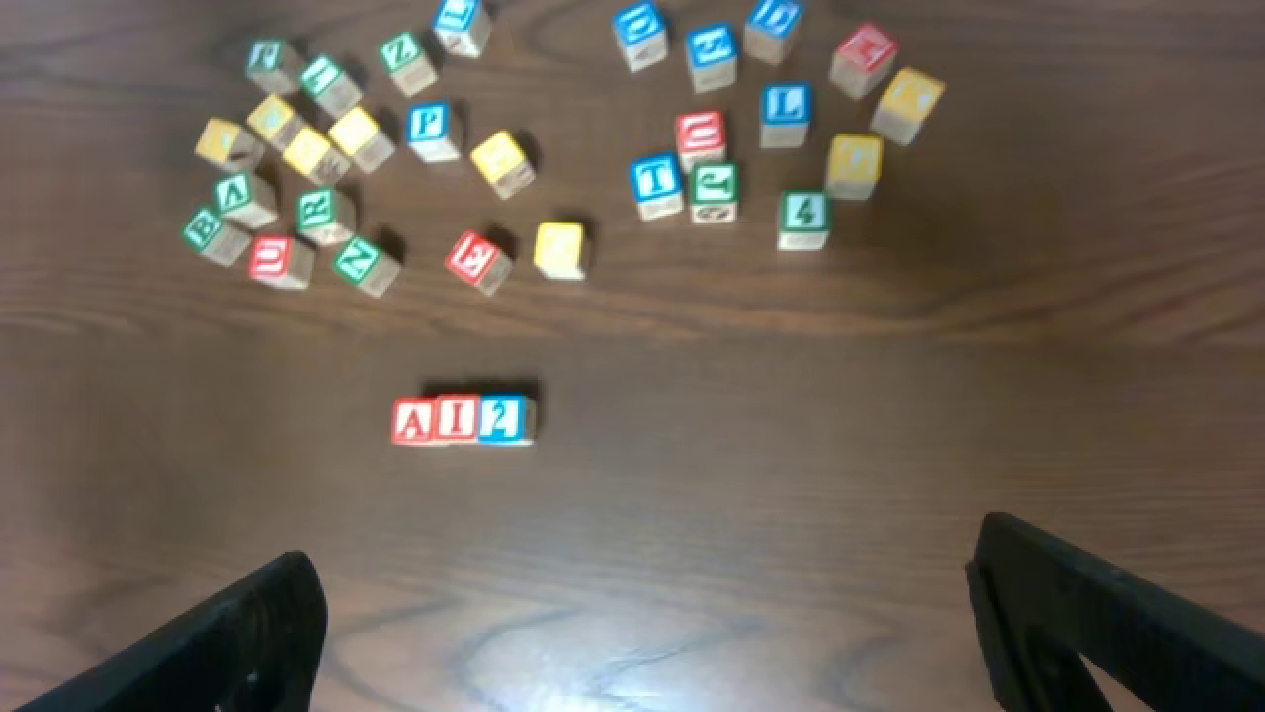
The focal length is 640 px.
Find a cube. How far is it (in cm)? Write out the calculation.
Location: (912, 97)
Edges: (884, 93), (926, 116)
Span in the image = sqrt((926 - 884)**2 + (116 - 93)**2) = 48 px
Actual span ~ 3.1 cm
Depth = focal length * actual span / span in the image = 640 * 3.1 / 48 = 41.3 cm
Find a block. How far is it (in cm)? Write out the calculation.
Location: (499, 157)
Edges: (487, 142), (520, 188)
Span in the image = sqrt((520 - 487)**2 + (188 - 142)**2) = 57 px
Actual span ~ 4.0 cm
Depth = focal length * actual span / span in the image = 640 * 4.0 / 57 = 44.9 cm
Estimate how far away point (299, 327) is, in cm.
48.6
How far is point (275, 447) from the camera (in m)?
0.468
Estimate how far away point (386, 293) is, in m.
0.481
